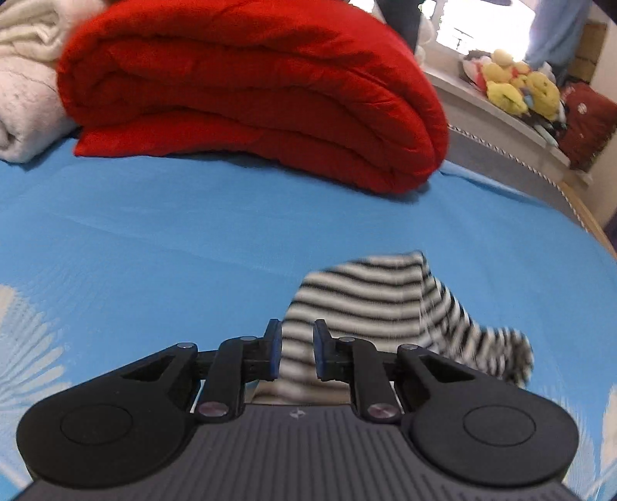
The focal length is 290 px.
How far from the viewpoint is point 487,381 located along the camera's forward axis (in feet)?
0.208

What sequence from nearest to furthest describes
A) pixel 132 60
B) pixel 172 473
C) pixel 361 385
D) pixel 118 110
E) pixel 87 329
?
pixel 172 473 < pixel 361 385 < pixel 87 329 < pixel 132 60 < pixel 118 110

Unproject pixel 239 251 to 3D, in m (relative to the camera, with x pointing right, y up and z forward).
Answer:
(-0.063, 0.005, 0.286)

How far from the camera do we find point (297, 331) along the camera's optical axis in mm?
223

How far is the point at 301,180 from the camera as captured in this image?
0.384 m

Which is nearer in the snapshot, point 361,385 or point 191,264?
point 361,385

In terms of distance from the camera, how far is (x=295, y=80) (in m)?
0.261

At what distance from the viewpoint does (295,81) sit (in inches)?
10.32

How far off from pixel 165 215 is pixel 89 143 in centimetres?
21.9

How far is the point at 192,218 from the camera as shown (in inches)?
11.92

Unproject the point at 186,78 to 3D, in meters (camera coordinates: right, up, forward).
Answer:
(-0.130, 0.201, 0.260)

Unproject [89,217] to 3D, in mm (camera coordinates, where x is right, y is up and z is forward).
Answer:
(-252, 47, 272)

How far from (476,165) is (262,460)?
2.422ft

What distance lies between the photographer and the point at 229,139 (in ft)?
1.107

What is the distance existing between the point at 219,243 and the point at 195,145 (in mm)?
155

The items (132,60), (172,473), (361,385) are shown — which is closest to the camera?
(172,473)

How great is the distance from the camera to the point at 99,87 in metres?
0.258

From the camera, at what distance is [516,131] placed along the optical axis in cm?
68.5

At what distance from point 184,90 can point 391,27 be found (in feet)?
1.235

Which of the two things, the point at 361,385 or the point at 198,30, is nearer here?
the point at 361,385

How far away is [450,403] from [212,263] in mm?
247

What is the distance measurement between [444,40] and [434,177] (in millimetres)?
1347

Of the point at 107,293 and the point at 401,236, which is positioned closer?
the point at 107,293
